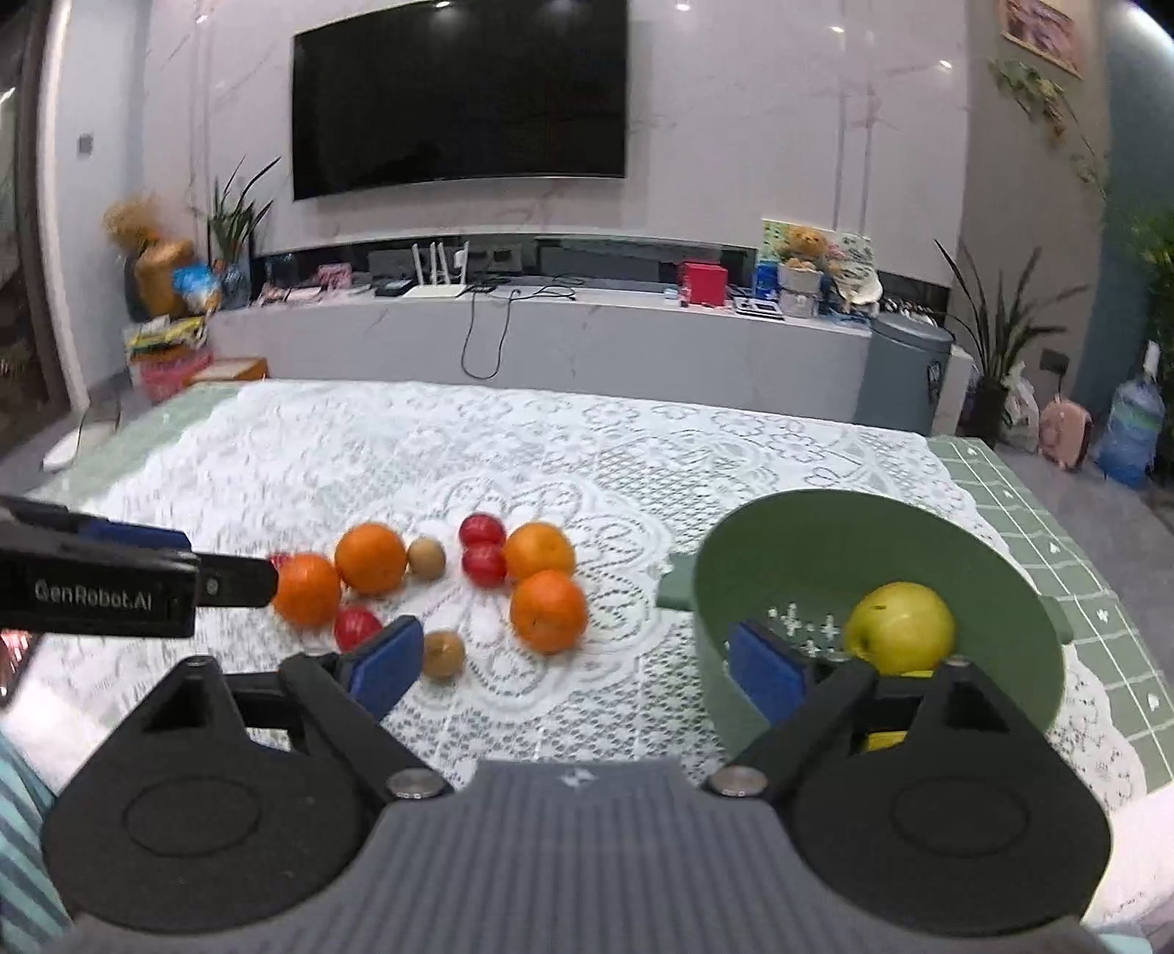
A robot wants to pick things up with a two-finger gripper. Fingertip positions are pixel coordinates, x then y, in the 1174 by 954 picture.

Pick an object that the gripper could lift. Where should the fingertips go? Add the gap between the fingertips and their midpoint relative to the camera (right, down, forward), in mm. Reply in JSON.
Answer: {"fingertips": [[486, 632], [610, 627]], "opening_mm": 69, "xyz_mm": [-17, 76, 300]}

